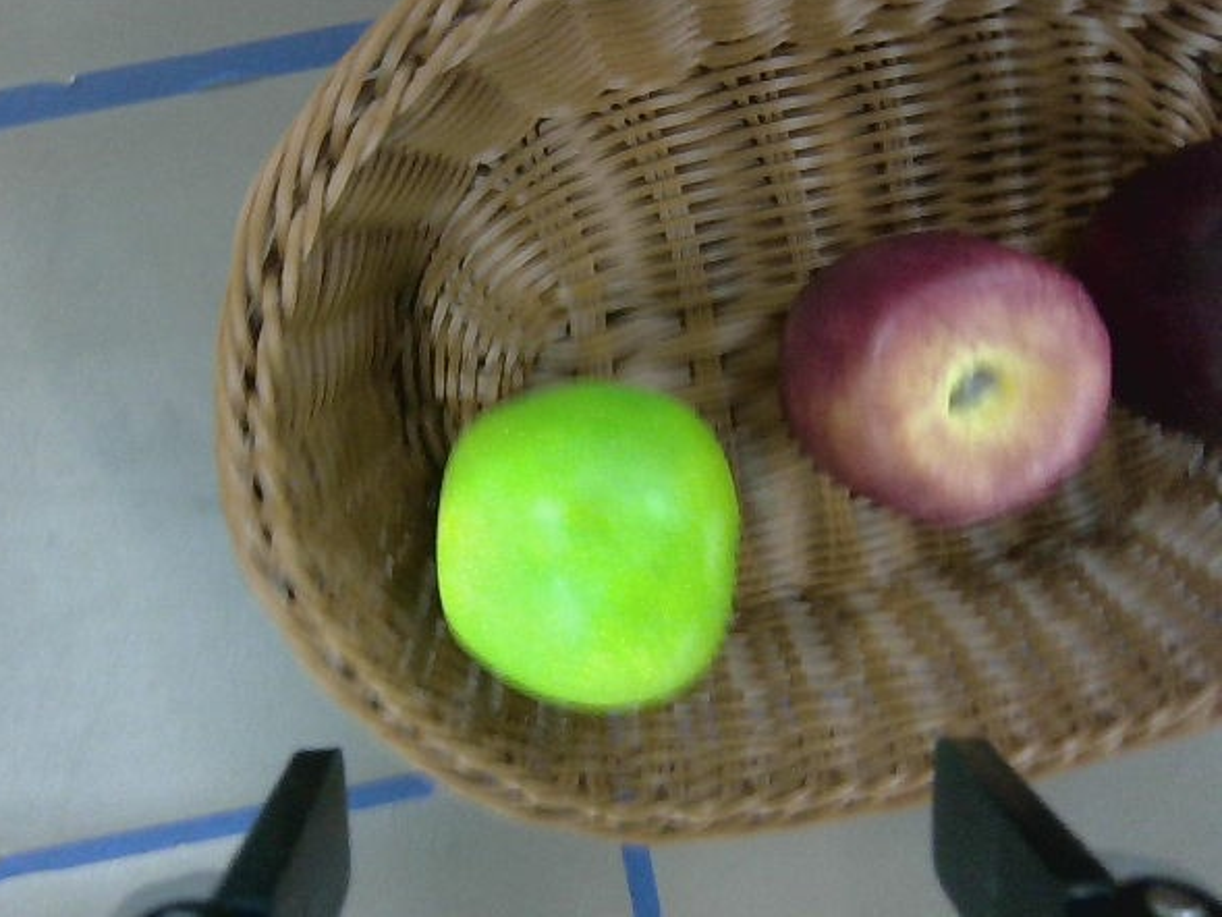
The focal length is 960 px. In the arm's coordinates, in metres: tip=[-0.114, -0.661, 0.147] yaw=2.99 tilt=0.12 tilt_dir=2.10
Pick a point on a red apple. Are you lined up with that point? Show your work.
Red apple: at (947, 357)
Going straight down, the gripper lands at: (566, 511)
Gap right in the image ≈ 0.083 m
Gap up in the image ≈ 0.056 m
Image right, in the arm's axes = (cos(yaw), sin(yaw)) = (cos(2.99), sin(2.99)) = (-0.989, 0.151)
Image up, in the arm's axes = (-sin(yaw), cos(yaw)) = (-0.151, -0.989)
Move = gap right × image right + gap up × image up = 0.083 × (-0.989, 0.151) + 0.056 × (-0.151, -0.989) = (-0.091, -0.043) m
Goal = tip + move = (-0.114, -0.661) + (-0.091, -0.043) = (-0.205, -0.704) m
Distance to move = √((-0.091)² + (-0.043)²) = 0.101 m
Lined up (within 0.02 m)? 0.101 ≥ 0.02, so no
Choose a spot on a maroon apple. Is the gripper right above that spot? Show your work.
Maroon apple: at (1146, 262)
Going straight down, the gripper lands at: (566, 511)
Gap right in the image ≈ 0.147 m
Gap up in the image ≈ 0.075 m
Image right, in the arm's axes = (cos(yaw), sin(yaw)) = (cos(2.99), sin(2.99)) = (-0.989, 0.151)
Image up, in the arm's axes = (-sin(yaw), cos(yaw)) = (-0.151, -0.989)
Move = gap right × image right + gap up × image up = 0.147 × (-0.989, 0.151) + 0.075 × (-0.151, -0.989) = (-0.157, -0.052) m
Goal = tip + move = (-0.114, -0.661) + (-0.157, -0.052) = (-0.271, -0.713) m
Distance to move = √((-0.157)² + (-0.052)²) = 0.165 m
Lined up (within 0.02 m)? 0.165 ≥ 0.02, so no
